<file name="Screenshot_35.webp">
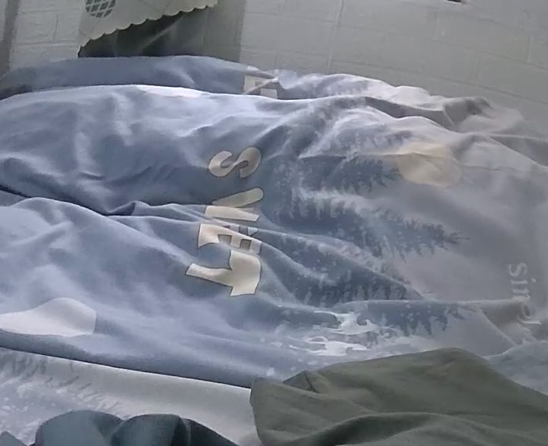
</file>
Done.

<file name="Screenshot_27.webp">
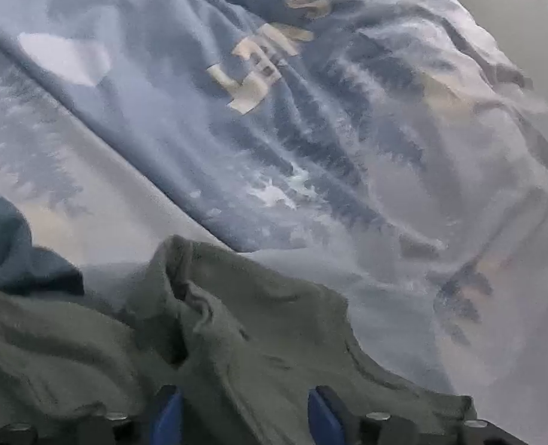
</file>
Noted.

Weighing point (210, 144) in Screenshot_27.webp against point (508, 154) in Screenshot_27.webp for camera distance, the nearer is point (210, 144) in Screenshot_27.webp.
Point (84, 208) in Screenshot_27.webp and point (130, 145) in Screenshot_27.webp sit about 2.7in from each other.
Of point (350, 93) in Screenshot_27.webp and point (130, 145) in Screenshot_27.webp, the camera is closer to point (130, 145) in Screenshot_27.webp.
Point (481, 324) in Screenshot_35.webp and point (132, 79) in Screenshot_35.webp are 29.8in apart.
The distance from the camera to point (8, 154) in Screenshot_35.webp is 29.0in.
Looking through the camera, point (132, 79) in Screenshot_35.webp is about 39.2in away.
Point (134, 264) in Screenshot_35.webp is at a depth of 20.9in.
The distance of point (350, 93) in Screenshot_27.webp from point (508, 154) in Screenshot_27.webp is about 9.8in.
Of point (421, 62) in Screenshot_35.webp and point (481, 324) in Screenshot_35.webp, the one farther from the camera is point (421, 62) in Screenshot_35.webp.
